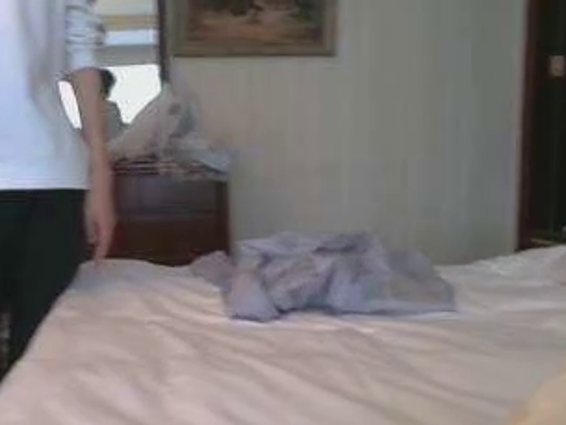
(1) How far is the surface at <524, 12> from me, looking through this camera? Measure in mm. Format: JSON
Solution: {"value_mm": 3949}
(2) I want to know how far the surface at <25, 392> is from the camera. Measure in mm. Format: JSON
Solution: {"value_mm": 750}
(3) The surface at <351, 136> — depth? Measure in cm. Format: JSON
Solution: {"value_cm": 382.8}
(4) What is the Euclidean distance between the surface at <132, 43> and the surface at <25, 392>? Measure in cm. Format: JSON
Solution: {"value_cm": 300.4}
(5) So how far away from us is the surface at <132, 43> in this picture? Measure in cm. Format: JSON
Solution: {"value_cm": 354.6}
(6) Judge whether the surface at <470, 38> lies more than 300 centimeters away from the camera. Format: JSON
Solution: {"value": true}
